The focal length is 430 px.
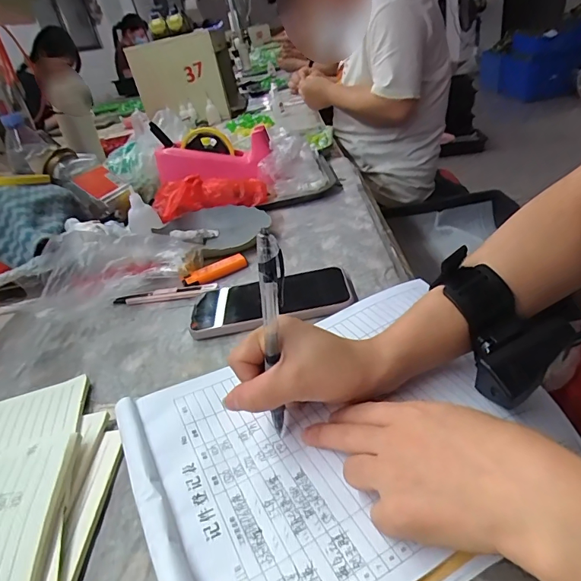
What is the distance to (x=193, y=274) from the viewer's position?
1.698 feet

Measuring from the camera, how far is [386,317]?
38.6 centimetres

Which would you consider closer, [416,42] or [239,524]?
[239,524]

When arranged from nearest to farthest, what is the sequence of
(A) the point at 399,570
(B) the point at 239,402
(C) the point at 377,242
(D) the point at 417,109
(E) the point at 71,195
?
(A) the point at 399,570 → (B) the point at 239,402 → (C) the point at 377,242 → (E) the point at 71,195 → (D) the point at 417,109

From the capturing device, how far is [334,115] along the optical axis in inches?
52.23

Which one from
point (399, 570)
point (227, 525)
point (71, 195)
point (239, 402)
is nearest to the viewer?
point (399, 570)

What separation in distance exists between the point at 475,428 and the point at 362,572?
3.63 inches

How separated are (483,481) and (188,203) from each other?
567mm

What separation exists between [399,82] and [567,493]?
3.403ft

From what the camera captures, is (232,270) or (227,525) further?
(232,270)

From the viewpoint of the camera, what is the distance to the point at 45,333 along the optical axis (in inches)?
19.03

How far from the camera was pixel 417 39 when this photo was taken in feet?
3.347

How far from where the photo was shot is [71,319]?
1.601 ft

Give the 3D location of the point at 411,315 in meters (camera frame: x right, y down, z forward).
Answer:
(0.084, 0.017, 0.302)

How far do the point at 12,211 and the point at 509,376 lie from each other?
1.974 feet

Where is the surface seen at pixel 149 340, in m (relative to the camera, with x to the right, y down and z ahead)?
(-0.144, 0.051, 0.439)

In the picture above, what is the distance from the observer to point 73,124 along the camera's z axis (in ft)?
3.107

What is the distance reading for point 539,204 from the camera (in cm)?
31.5

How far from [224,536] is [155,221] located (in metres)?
0.485

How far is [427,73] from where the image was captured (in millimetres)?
1090

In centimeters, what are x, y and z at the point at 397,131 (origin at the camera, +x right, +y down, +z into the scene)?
(28.8, -42.7, 116.0)

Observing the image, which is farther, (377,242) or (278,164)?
(278,164)

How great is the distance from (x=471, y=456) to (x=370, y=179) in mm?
1132
